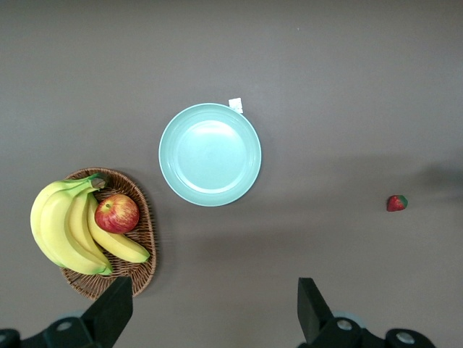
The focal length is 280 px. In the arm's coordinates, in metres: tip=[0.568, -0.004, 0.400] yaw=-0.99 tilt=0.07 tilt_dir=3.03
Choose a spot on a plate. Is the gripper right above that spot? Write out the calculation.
Plate: at (210, 146)
Spot straight below the gripper: (237, 180)
Offset right in the image: about -0.053 m
Offset up in the image: about 0.067 m
Image right, in the arm's axes = (cos(yaw), sin(yaw)) = (cos(-0.99), sin(-0.99)) = (0.549, -0.836)
Image up, in the arm's axes = (-sin(yaw), cos(yaw)) = (0.836, 0.549)
Move = offset right * image right + offset up * image up = -0.053 * (0.549, -0.836) + 0.067 * (0.836, 0.549) = (0.027, 0.081) m
Target = tip + move = (0.568, -0.004) + (0.027, 0.081) = (0.595, 0.077) m
Distance to move = sqrt(0.027^2 + 0.081^2) = 0.085 m
Lined up (within 0.02 m)? 0.085 >= 0.02, so no
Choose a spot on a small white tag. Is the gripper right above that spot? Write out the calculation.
Small white tag: at (235, 104)
Spot straight below the gripper: (237, 180)
Offset right in the image: about -0.002 m
Offset up in the image: about 0.148 m
Image right, in the arm's axes = (cos(yaw), sin(yaw)) = (cos(-0.99), sin(-0.99)) = (0.549, -0.836)
Image up, in the arm's axes = (-sin(yaw), cos(yaw)) = (0.836, 0.549)
Move = offset right * image right + offset up * image up = -0.002 * (0.549, -0.836) + 0.148 * (0.836, 0.549) = (0.123, 0.083) m
Target = tip + move = (0.568, -0.004) + (0.123, 0.083) = (0.691, 0.079) m
Distance to move = sqrt(0.123^2 + 0.083^2) = 0.148 m
Lined up (within 0.02 m)? 0.148 >= 0.02, so no
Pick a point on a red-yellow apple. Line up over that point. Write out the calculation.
Red-yellow apple: at (118, 213)
Spot straight below the gripper: (237, 180)
Offset right in the image: about -0.217 m
Offset up in the image: about -0.050 m
Image right, in the arm's axes = (cos(yaw), sin(yaw)) = (cos(-0.99), sin(-0.99)) = (0.549, -0.836)
Image up, in the arm's axes = (-sin(yaw), cos(yaw)) = (0.836, 0.549)
Move = offset right * image right + offset up * image up = -0.217 * (0.549, -0.836) + (-0.050) * (0.836, 0.549) = (-0.161, 0.154) m
Target = tip + move = (0.568, -0.004) + (-0.161, 0.154) = (0.407, 0.150) m
Distance to move = sqrt((-0.161)^2 + 0.154^2) = 0.223 m
Lined up already (within 0.02 m)? 0.223 >= 0.02, so no
